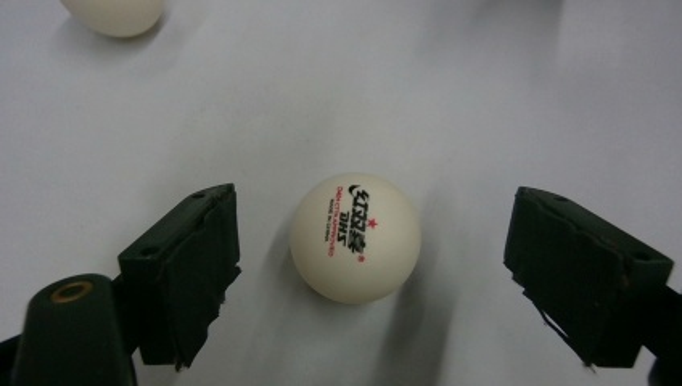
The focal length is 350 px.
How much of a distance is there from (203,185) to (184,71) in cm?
5.7

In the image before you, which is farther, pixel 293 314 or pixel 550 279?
pixel 293 314

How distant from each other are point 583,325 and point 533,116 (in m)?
0.11

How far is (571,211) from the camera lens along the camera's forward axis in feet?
0.26

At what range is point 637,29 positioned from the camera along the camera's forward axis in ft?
0.57

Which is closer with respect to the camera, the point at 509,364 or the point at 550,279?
the point at 550,279

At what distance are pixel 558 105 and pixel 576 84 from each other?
1.7 centimetres

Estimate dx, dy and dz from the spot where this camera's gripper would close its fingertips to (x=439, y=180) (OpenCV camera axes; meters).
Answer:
(0.029, -0.011, 0.027)

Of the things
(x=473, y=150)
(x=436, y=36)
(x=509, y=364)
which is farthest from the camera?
(x=436, y=36)

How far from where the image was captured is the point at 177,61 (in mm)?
155

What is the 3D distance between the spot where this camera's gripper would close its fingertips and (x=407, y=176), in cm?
3.4

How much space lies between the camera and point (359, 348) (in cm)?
11.5

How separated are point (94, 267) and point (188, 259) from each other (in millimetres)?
75

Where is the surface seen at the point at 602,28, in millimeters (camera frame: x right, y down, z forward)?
(133, -83, 175)

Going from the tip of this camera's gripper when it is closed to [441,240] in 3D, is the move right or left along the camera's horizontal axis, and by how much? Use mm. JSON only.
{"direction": "right", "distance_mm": 27}

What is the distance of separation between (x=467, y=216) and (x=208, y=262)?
9.7 cm

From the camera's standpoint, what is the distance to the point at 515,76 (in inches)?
6.34

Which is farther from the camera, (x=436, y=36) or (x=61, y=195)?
(x=436, y=36)

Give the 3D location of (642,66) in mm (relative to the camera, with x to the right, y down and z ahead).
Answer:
(146, -61, 167)

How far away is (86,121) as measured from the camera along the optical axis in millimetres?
141

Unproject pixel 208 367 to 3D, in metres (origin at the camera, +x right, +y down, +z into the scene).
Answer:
(-0.042, 0.056, 0.110)

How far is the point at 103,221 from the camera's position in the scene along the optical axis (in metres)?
0.13

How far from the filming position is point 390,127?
14.7cm

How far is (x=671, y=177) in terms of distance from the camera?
145 mm

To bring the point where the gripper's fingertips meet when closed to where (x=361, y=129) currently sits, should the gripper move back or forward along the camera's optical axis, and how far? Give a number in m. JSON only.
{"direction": "forward", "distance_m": 0.034}

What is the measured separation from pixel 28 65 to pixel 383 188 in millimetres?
166

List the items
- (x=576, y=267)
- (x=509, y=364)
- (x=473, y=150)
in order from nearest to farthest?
(x=576, y=267), (x=509, y=364), (x=473, y=150)
